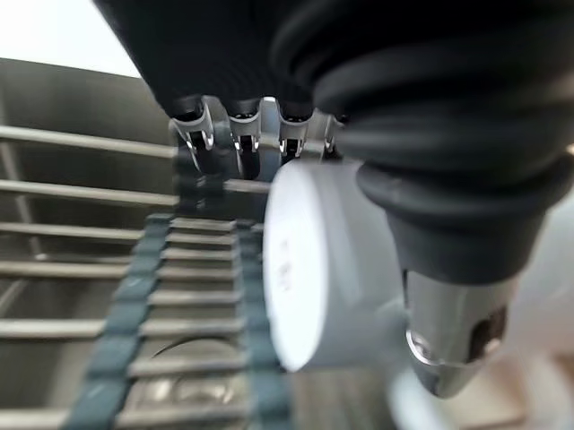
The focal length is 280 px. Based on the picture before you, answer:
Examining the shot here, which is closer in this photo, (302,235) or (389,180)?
(389,180)

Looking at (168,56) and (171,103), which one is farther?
(171,103)

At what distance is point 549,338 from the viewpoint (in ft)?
0.279

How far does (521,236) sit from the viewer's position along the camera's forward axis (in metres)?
0.051

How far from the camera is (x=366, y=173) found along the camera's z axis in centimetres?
6.2

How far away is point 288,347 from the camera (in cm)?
10.5

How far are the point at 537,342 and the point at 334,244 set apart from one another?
6.9 centimetres

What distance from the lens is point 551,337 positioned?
0.085 m

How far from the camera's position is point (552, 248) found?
0.275ft

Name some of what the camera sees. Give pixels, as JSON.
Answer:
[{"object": "white plate", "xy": [308, 261]}, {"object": "wire rack", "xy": [81, 233]}]

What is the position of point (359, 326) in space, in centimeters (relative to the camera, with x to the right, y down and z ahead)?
(2.0, 2.9, 8.4)

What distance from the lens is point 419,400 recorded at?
0.308ft

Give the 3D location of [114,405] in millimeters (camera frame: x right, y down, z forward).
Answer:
(-61, 59, 95)

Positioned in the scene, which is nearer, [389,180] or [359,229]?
[389,180]

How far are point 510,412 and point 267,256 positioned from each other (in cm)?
11.1

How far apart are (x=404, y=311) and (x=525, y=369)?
0.151ft

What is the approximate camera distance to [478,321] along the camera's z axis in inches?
2.55

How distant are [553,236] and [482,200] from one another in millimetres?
59
